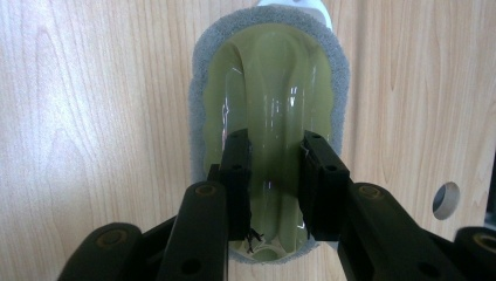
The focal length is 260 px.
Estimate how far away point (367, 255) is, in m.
0.062
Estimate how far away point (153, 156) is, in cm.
18.3
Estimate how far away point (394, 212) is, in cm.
6.2
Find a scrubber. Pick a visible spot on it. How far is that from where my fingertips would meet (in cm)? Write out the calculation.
Where the fingertips would meet: pixel (267, 155), depth ≈ 11.2 cm
Scrubber: pixel (269, 86), depth ≈ 9.2 cm
Forward = object depth - fingertip depth = 9.2 - 11.2 = -2.0 cm
Right of the fingertips ≈ -0.1 cm
Down from the fingertips ≈ -2.6 cm
Distance = √(forward² + right² + down²) = √((-2.0)² + (-0.1)² + (-2.6)²) = 3.3 cm
